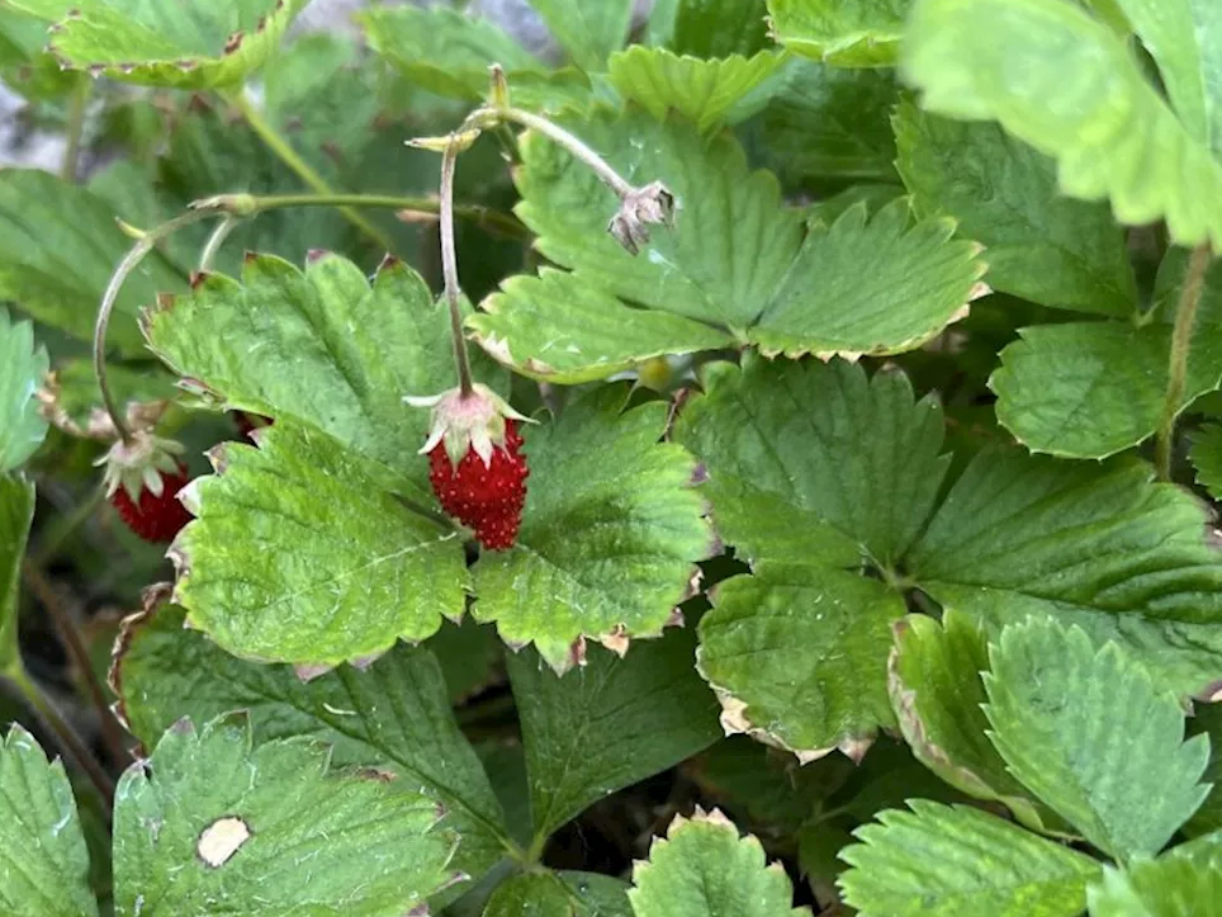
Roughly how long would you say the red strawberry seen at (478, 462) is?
1.6 centimeters
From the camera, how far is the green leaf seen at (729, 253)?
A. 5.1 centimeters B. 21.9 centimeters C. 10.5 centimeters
B
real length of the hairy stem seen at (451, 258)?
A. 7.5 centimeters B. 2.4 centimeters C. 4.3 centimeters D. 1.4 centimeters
B
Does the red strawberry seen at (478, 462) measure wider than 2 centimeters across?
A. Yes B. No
B
